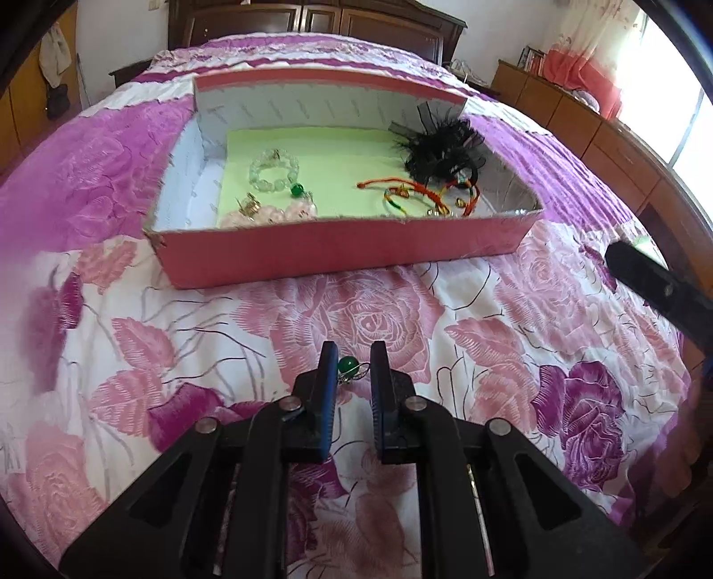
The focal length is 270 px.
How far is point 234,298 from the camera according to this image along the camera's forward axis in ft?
0.466

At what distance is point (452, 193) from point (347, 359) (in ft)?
0.638

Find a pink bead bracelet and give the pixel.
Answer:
(272,214)

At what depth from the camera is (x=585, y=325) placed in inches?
6.83

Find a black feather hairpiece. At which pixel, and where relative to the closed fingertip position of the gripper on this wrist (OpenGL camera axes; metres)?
(444, 149), offset (0.086, 0.160, -0.091)

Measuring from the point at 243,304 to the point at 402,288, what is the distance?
0.095 meters

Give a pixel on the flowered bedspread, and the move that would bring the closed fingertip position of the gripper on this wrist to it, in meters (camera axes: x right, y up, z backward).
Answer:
(490,321), offset (0.092, 0.010, -0.033)

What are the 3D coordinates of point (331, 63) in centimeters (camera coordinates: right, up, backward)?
(-6.2, 67.7, -63.4)

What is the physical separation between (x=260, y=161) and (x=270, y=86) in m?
0.071

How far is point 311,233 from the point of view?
0.128m

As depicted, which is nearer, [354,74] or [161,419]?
[161,419]

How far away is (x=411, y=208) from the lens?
21.6 centimetres

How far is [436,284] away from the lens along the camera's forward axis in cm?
17.5

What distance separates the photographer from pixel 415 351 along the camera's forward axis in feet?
0.473

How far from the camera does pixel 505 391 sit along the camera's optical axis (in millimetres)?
134

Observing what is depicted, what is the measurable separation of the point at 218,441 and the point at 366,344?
3.71 inches

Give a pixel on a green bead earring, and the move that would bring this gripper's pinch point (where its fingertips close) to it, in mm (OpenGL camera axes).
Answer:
(348,365), offset (-2, -5, -1)

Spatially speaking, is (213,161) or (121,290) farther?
(213,161)

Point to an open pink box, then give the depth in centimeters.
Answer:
[339, 250], 14.6 centimeters

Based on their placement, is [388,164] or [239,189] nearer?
[239,189]

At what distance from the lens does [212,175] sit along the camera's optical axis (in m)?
0.204

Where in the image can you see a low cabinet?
(579, 116)

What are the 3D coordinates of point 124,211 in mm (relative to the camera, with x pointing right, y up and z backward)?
(-184, 59, -158)
